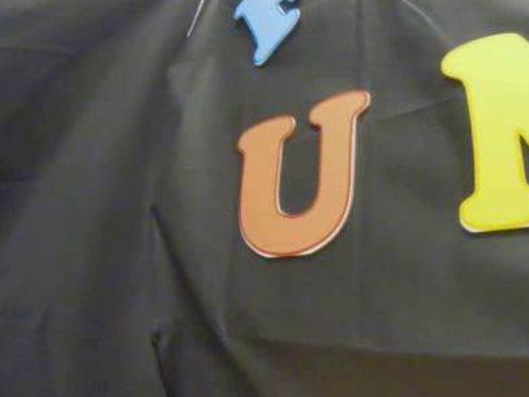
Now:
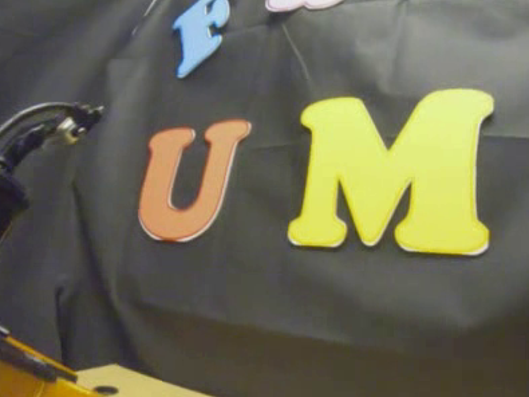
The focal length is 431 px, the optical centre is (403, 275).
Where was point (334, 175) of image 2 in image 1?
[511, 130]
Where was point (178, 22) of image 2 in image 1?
[239, 10]
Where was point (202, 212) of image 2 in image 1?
[328, 212]
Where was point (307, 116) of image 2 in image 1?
[450, 64]
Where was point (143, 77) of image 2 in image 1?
[213, 75]
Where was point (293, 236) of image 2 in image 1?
[469, 221]
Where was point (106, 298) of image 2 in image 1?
[216, 340]
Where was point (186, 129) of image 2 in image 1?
[283, 117]
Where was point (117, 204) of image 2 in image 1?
[210, 223]
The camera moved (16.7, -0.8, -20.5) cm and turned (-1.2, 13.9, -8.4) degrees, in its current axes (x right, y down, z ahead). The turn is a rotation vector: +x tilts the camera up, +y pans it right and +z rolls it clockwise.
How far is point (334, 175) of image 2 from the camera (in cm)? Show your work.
Same point in image 1: (511, 130)
Lens distortion: too large to triangulate
Estimated depth ≈ 73.2 cm
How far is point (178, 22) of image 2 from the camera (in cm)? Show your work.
Same point in image 1: (239, 10)
Lens distortion: too large to triangulate
Estimated depth ≈ 94.3 cm
